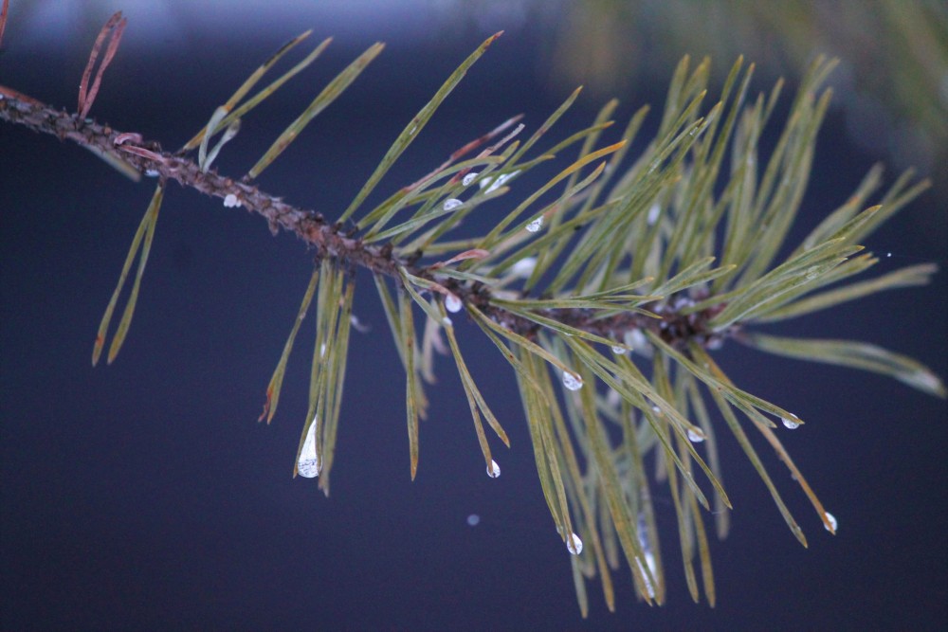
the clear water bead @ (309,456) depth (from camera): 12.5 centimeters
the hanging water droplet @ (647,555) z distance from camera: 15.8 centimeters
range to the surface at (90,21): 19.9 centimeters
depth of the surface at (827,38): 20.1 centimeters
camera-to-surface at (941,114) distance: 19.3 centimeters
